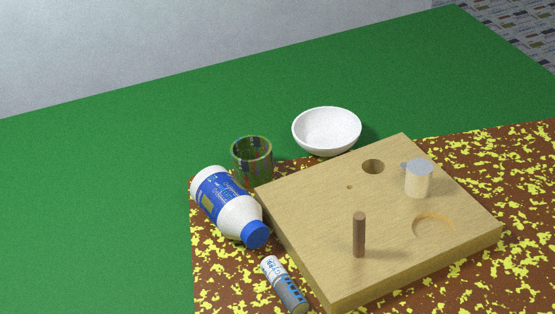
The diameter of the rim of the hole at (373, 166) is 0.028 m.
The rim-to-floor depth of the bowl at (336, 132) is 0.024 m.
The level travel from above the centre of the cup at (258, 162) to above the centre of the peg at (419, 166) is 0.204 m.
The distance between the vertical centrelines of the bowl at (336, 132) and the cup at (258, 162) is 0.108 m.
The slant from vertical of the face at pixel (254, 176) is 1 degree.
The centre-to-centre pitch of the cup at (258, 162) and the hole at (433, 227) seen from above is 0.236 m.
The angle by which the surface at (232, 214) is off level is 43 degrees.
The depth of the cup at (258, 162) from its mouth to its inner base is 0.042 m.
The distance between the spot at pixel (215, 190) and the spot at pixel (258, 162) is 0.071 m.
